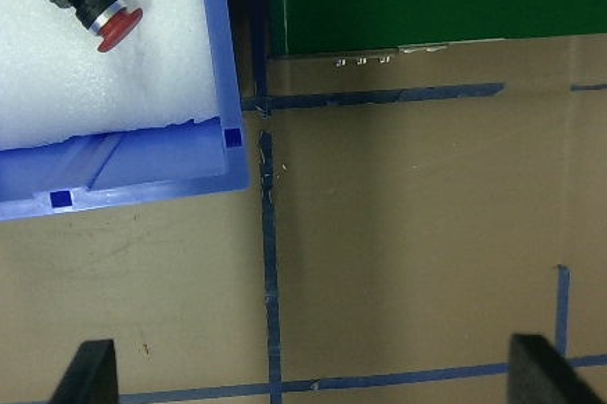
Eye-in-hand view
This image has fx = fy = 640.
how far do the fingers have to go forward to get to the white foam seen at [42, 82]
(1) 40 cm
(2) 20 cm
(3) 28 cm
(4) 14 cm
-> 3
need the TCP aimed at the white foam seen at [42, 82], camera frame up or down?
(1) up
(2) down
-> 1
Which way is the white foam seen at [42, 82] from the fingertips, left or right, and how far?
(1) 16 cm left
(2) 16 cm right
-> 1
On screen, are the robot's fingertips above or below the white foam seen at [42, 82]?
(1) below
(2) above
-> 1
